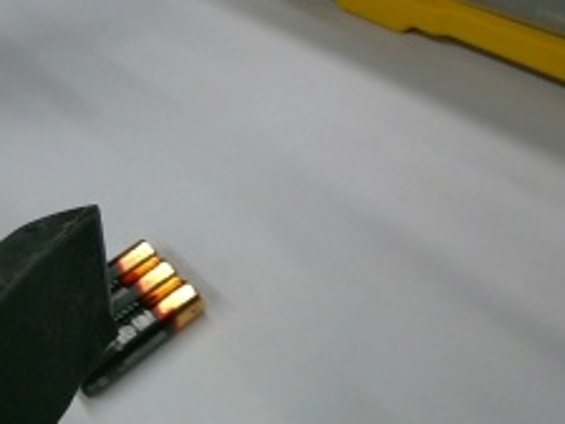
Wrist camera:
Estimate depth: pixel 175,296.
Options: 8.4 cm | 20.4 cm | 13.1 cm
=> 20.4 cm
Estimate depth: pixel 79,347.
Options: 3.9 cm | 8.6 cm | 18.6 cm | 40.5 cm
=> 8.6 cm
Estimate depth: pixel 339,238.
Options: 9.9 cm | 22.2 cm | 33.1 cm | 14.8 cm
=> 22.2 cm
